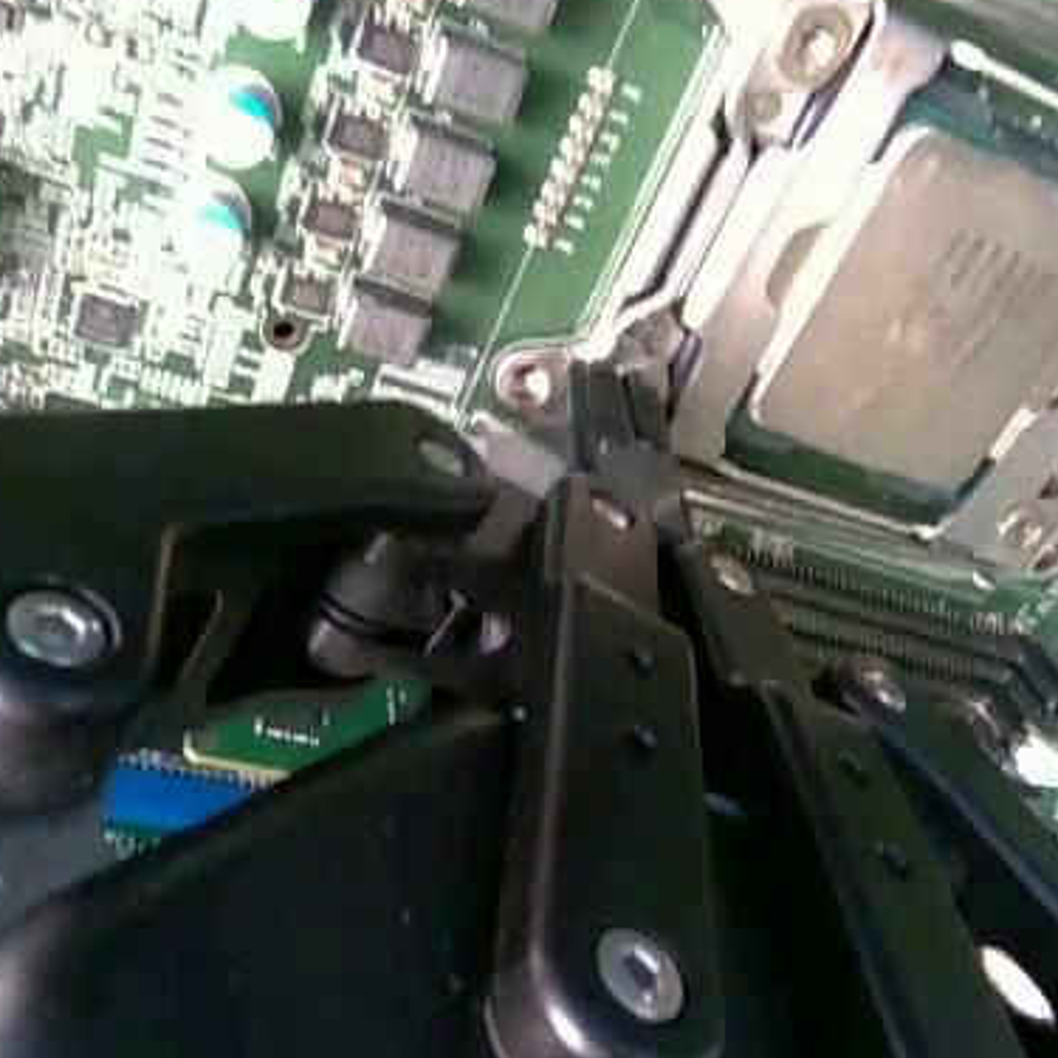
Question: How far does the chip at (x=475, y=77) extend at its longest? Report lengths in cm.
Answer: 1.1 centimetres.

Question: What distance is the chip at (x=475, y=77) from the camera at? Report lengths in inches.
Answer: 4.9 inches.

